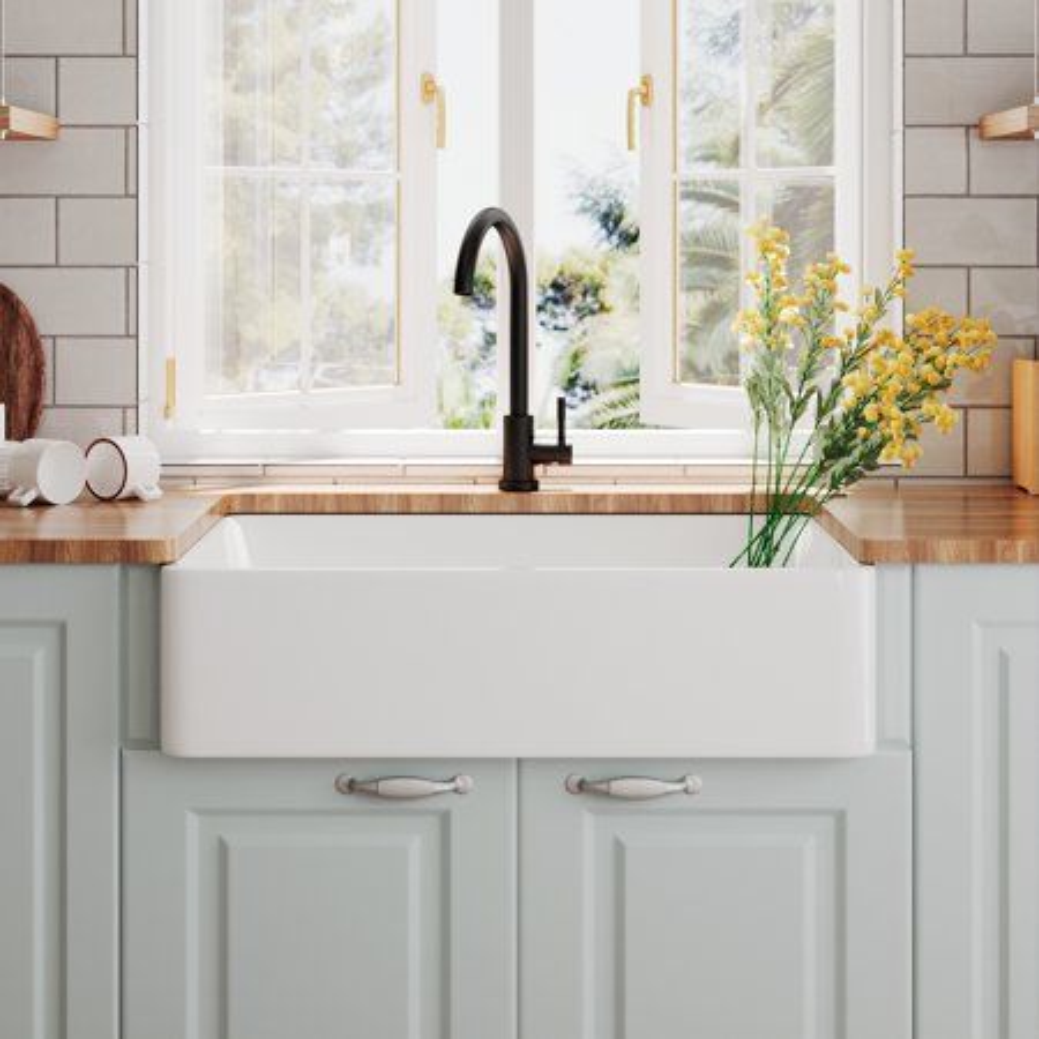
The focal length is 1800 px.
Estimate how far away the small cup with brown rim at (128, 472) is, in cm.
248.2
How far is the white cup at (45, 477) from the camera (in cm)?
240.4
